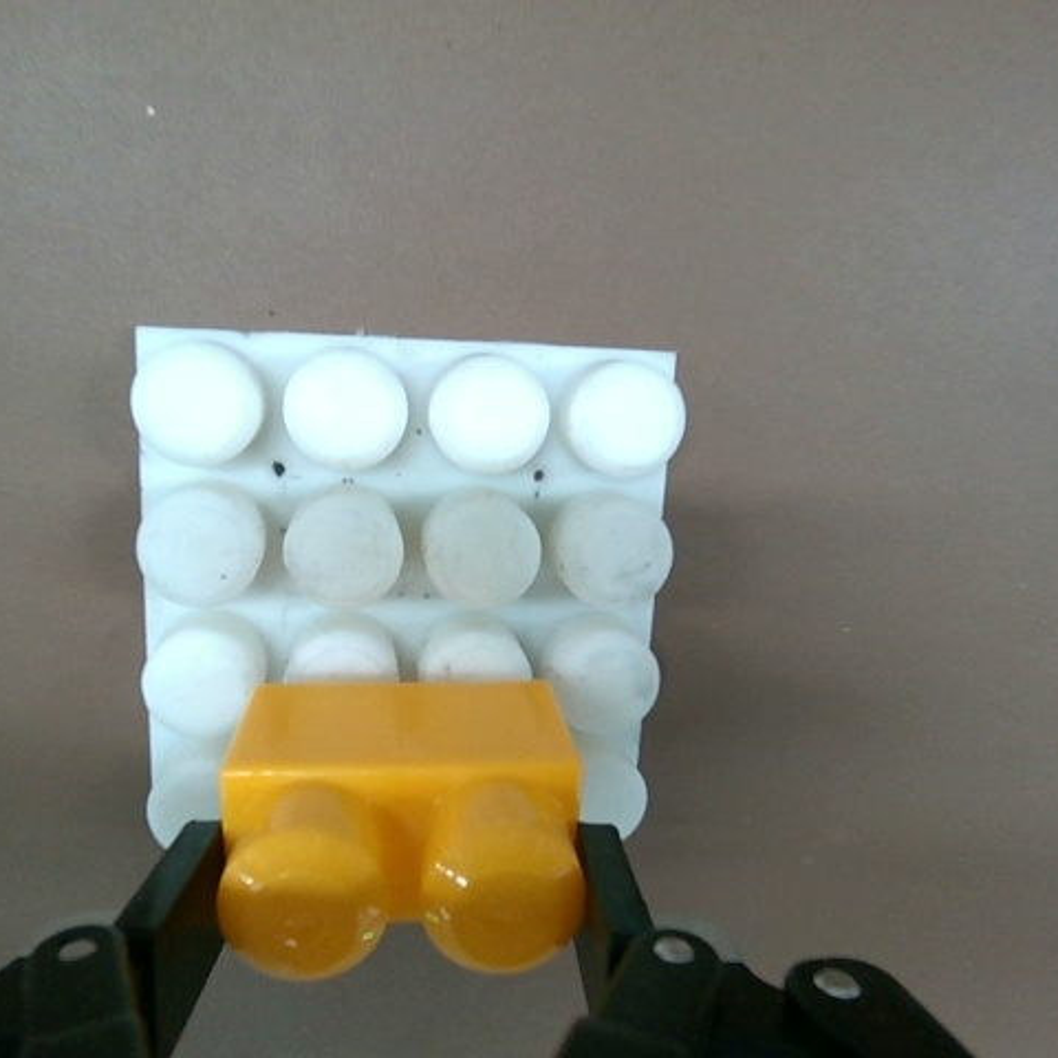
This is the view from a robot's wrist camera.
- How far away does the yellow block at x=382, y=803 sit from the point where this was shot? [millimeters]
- roughly 147 mm
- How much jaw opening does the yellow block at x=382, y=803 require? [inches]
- roughly 2.3 in
